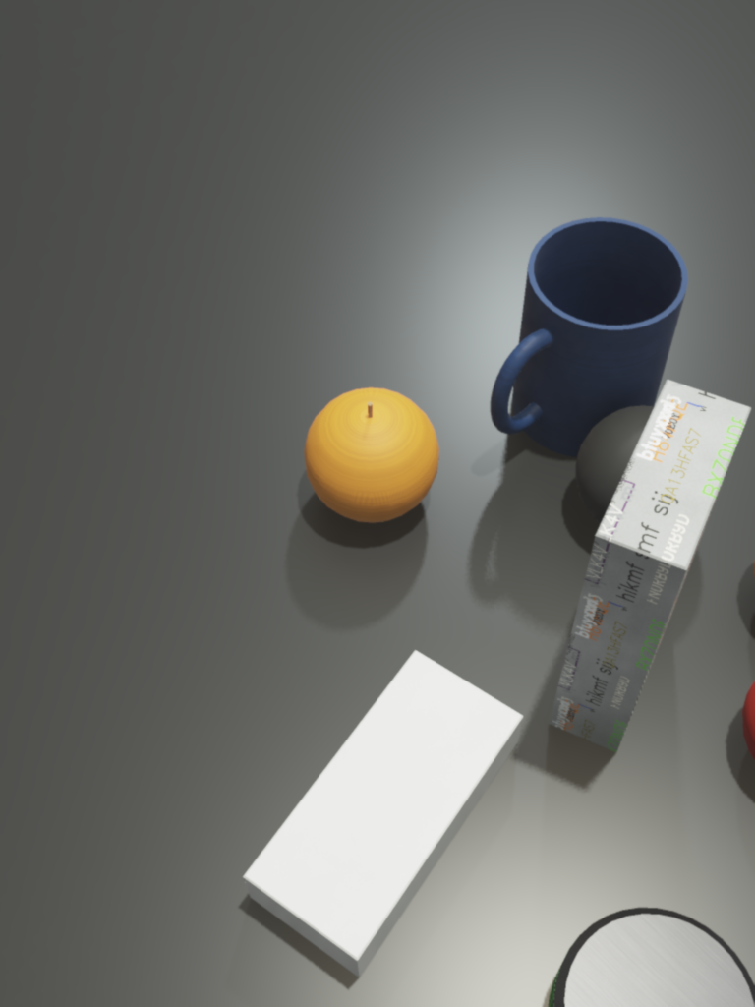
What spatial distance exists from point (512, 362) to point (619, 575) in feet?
0.597

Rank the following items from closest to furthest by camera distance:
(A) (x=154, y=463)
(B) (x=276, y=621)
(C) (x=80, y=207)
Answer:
1. (B) (x=276, y=621)
2. (A) (x=154, y=463)
3. (C) (x=80, y=207)

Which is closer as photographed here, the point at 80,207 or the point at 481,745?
the point at 481,745

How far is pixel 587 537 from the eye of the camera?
64.9cm

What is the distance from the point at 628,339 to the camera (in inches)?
23.55

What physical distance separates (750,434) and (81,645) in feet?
1.306

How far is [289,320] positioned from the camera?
0.746m

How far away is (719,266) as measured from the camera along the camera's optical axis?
76.7 cm

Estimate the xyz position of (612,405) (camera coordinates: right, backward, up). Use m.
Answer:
(0.129, -0.641, 0.053)

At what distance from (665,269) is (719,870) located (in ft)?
1.019

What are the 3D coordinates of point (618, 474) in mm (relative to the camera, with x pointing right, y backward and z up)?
(123, -599, 15)

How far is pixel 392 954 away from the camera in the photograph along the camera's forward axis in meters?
0.524

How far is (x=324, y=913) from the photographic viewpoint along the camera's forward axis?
50.4cm

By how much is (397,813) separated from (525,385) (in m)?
0.259

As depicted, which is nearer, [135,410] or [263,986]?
[263,986]

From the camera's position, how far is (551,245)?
0.638 m

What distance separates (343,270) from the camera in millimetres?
770
